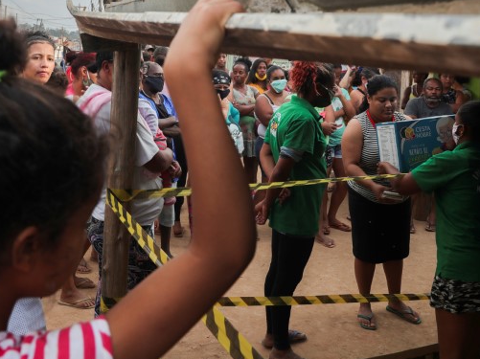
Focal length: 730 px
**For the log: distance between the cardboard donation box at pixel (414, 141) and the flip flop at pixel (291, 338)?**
115 cm

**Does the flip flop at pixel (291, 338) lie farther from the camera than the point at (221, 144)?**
Yes

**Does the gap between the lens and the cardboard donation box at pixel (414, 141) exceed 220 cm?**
Yes

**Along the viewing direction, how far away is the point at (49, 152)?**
142 cm

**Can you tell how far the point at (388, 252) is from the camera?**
362 cm

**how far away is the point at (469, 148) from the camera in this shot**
286 cm

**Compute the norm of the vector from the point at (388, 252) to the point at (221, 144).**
241 cm

